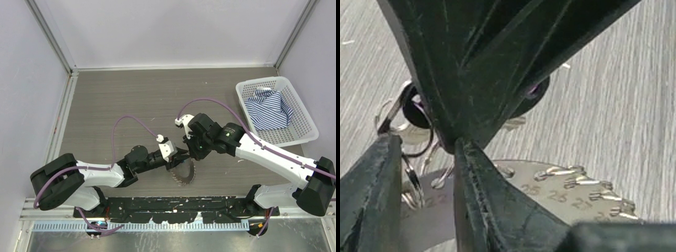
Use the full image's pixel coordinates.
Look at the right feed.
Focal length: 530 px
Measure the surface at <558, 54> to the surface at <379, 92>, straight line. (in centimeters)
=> 21.3 cm
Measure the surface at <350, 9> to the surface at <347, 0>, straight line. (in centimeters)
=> 0.9 cm
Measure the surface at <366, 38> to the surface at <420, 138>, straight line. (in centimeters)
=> 22.3 cm
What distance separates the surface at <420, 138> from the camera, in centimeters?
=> 14.9 cm
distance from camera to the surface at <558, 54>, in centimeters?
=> 13.4 cm
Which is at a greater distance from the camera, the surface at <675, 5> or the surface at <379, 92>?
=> the surface at <675, 5>
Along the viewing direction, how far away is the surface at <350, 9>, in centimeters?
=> 36.5 cm
